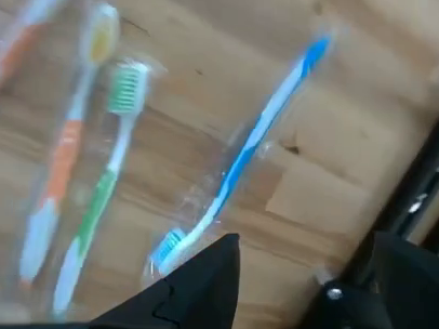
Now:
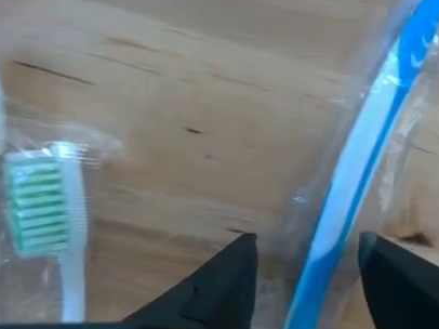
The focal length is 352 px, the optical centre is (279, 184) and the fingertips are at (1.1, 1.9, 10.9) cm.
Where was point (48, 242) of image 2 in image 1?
[123, 108]
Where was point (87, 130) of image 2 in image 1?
[153, 60]
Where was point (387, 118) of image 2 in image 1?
[292, 89]
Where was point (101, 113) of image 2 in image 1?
[161, 53]
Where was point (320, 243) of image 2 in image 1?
[250, 141]
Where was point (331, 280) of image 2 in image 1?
[250, 160]
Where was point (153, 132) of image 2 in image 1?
[183, 69]
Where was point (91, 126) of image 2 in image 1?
[155, 58]
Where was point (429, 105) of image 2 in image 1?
[312, 88]
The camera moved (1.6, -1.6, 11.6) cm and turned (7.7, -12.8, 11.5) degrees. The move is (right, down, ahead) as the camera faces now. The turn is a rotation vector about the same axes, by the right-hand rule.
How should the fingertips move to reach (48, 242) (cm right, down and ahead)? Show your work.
In image 1: (123, 108)
Lens distortion: small
With the camera's turn undone = (123, 108) rotated by (-7.7, 12.8, -11.5) degrees = (205, 182)
Disparity in x = 205 - 48 = 157 px
Pixels from centre = 205 - 279 = -74 px
Depth = (focal length * move right - pixels from centre * move ahead) / disparity = (352 * 1.6 - (-74) * 11.6) / 157 = (563.2 - (-858.4)) / 157 = 1421.6 / 157 = 9.1 cm
Right of the camera = (x - centre x) * depth / focal length = (48 - 279) * 9.1 / 352 = -6.0 cm
Down from the camera = (y - centre y) * depth / focal length = (242 - 184) * 9.1 / 352 = 1.5 cm
From the fingertips = (right, down, depth) - fingertips = (-6.0, 1.5, 9.1) - (1.1, 1.9, 10.9) = (-7.1, -0.4, -1.8) cm
Between the fingers? no
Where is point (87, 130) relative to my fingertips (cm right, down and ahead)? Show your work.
In image 1: (153, 60)
Lens distortion: small
With the camera's turn undone = (153, 60) rotated by (-7.7, 12.8, -11.5) degrees = (223, 134)
Disparity in x = 223 - 87 = 136 px
Pixels from centre = 223 - 279 = -56 px
Depth = (focal length * move right - pixels from centre * move ahead) / disparity = (352 * 1.6 - (-56) * 11.6) / 136 = (563.2 - (-649.6)) / 136 = 1212.8 / 136 = 8.9 cm
Right of the camera = (x - centre x) * depth / focal length = (87 - 279) * 8.9 / 352 = -4.9 cm
Down from the camera = (y - centre y) * depth / focal length = (130 - 184) * 8.9 / 352 = -1.4 cm
From the fingertips = (right, down, depth) - fingertips = (-4.9, -1.4, 8.9) - (1.1, 1.9, 10.9) = (-6.0, -3.3, -2.0) cm
Between the fingers? no
